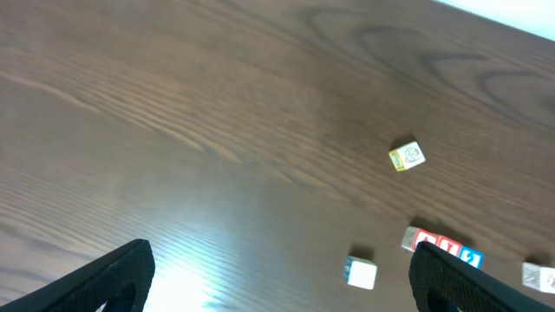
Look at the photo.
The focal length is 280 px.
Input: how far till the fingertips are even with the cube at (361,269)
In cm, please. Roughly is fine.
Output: ~19 centimetres
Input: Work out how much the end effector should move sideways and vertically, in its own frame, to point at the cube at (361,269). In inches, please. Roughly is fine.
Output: 4 inches right, 8 inches down
